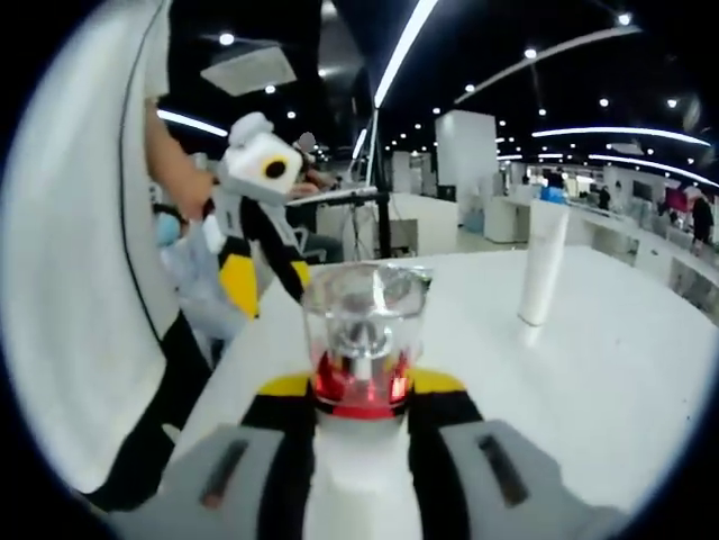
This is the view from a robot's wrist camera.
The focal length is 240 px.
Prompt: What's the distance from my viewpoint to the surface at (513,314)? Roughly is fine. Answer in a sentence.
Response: The surface at (513,314) appears at a camera distance of 32 centimetres.

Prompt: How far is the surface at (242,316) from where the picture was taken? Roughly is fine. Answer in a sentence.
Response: The range from the camera to the surface at (242,316) is 77 centimetres.

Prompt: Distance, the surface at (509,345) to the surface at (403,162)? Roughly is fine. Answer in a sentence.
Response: The estimated distance from the surface at (403,162) to the surface at (509,345) is 530 centimetres.

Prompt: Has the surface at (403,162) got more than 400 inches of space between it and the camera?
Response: Nope.

